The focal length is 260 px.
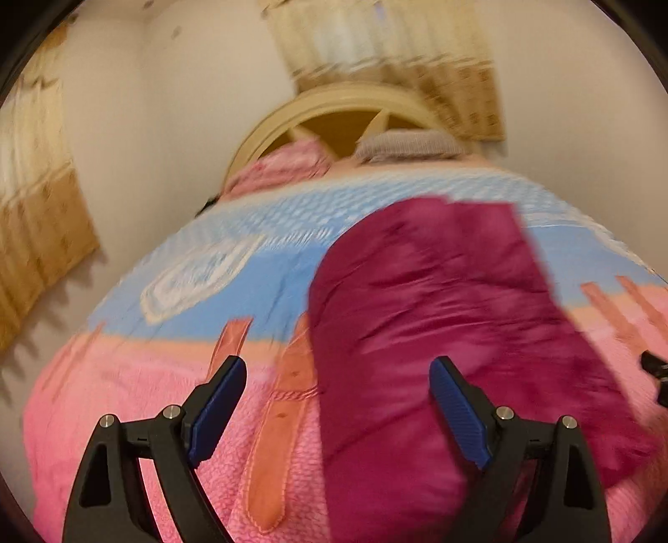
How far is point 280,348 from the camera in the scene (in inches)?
12.27

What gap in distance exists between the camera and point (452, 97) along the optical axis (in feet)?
3.711

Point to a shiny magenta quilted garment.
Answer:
[439, 317]

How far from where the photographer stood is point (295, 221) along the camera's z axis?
26.89 inches

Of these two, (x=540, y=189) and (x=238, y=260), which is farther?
(x=540, y=189)

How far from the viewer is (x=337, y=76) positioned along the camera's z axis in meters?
1.213

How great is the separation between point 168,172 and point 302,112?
1.215 meters

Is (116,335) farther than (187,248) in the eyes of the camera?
No

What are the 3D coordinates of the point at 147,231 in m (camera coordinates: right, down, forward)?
(-1.378, -0.408, 1.488)

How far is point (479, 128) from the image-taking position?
1.204 metres

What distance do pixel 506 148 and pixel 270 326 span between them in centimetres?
186.2

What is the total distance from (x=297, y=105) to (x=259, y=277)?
56.32 inches

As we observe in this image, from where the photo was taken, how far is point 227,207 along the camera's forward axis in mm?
1069

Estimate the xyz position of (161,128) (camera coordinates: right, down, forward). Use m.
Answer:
(-1.428, -1.311, 1.453)

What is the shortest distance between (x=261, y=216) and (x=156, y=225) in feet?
4.557

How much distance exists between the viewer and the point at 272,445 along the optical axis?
196mm

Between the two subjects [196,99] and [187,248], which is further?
[196,99]

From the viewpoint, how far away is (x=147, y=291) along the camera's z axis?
528 mm
